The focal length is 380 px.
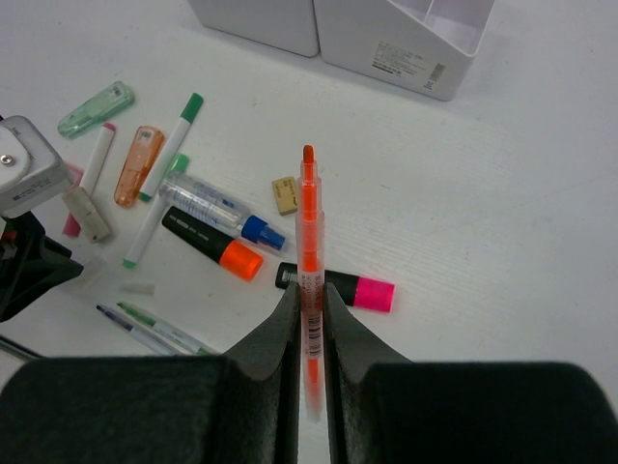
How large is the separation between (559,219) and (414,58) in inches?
7.75

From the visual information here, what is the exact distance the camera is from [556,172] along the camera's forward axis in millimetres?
353

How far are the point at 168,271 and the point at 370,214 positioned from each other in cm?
20.0

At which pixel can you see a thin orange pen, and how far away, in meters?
(308, 222), 0.125 meters

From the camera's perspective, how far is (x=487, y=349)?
0.33 metres

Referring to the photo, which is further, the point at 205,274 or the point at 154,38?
the point at 154,38

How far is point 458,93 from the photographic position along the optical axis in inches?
14.82

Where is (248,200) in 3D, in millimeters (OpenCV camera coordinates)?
(-66, -36, 371)

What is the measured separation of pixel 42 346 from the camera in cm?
35.8

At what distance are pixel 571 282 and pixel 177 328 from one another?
0.36 metres

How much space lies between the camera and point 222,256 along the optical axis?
0.35 meters

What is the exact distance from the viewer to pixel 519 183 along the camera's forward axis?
35.4 centimetres

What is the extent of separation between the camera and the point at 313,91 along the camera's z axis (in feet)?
1.27

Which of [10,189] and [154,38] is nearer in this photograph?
[10,189]

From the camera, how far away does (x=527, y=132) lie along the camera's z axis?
1.191 feet

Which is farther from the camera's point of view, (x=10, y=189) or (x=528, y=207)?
(x=528, y=207)

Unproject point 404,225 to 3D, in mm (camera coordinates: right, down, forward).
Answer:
(81, -11, 354)

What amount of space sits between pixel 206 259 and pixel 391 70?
253 millimetres
